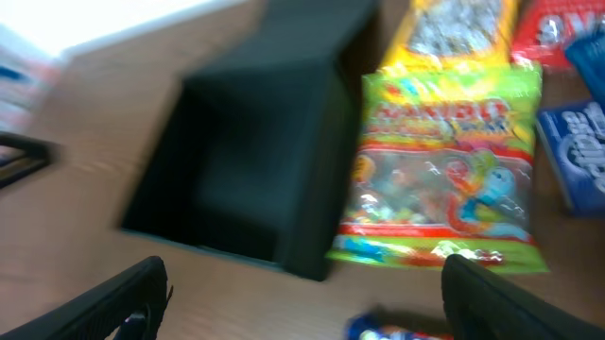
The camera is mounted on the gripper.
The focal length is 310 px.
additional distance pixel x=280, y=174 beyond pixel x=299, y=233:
11 cm
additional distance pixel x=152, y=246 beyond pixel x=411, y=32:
7 cm
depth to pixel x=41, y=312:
41 cm
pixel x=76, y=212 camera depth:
48 cm
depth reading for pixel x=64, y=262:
44 cm
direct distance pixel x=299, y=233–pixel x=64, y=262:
41 cm
